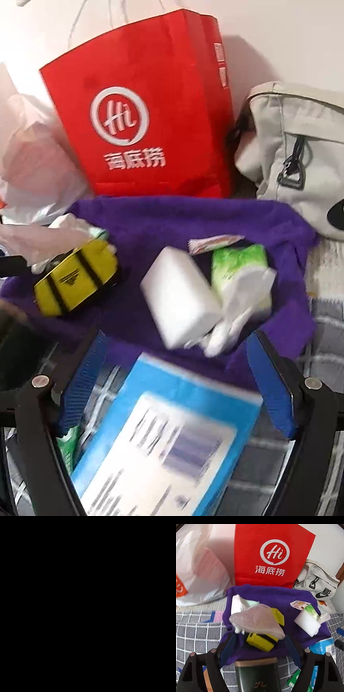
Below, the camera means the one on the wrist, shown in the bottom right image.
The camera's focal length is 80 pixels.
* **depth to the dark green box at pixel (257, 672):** 9.9cm
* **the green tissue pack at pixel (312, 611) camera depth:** 24.8cm
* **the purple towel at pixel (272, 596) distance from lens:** 27.9cm
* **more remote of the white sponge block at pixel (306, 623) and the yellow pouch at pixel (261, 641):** the white sponge block
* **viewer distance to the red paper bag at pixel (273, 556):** 19.0cm
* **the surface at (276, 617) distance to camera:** 20.1cm
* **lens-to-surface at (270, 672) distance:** 10.2cm
